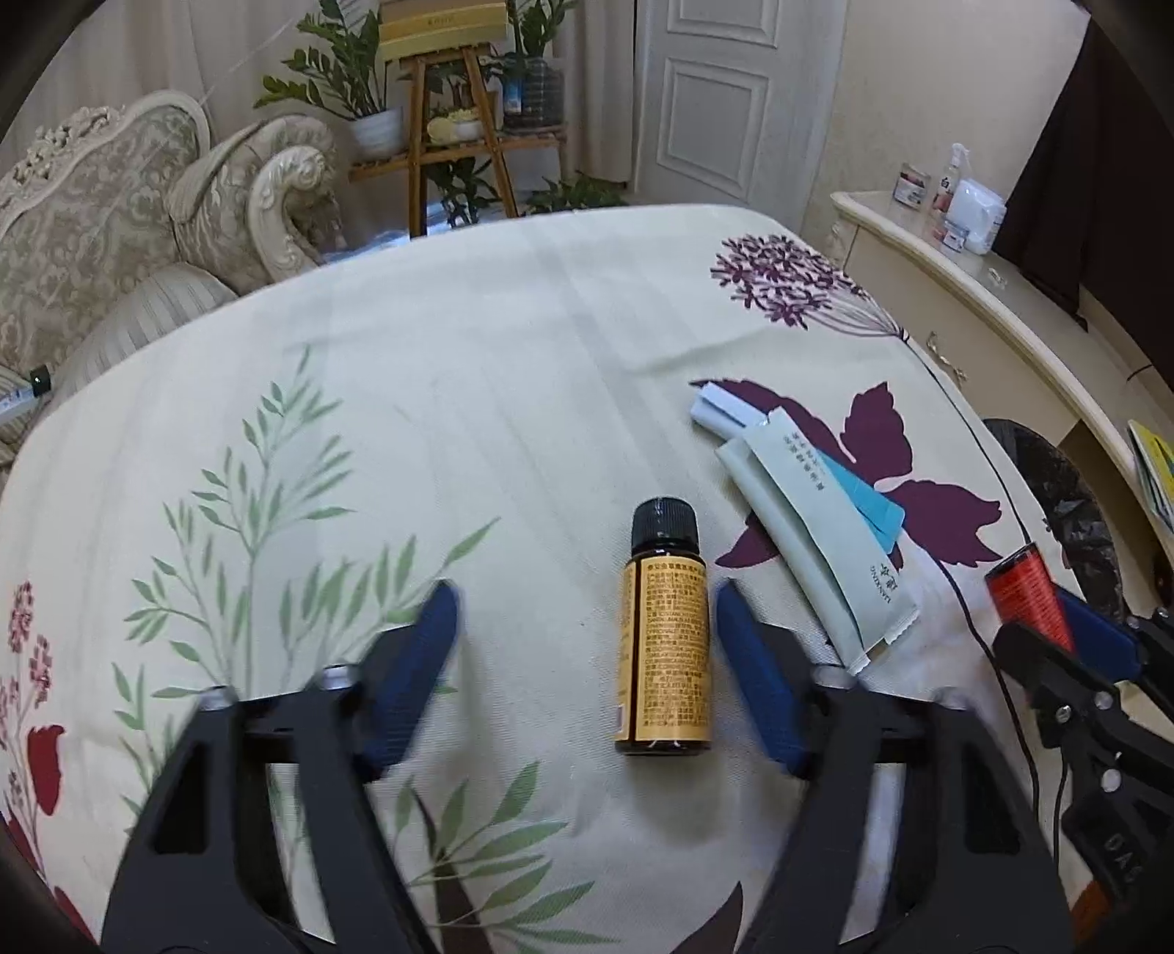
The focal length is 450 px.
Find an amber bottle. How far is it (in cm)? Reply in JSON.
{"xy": [664, 646], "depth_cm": 10.4}
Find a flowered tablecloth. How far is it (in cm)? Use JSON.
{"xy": [456, 411], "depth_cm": 17.2}
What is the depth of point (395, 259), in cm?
24.4
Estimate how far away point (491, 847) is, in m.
0.087
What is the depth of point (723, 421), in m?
0.161
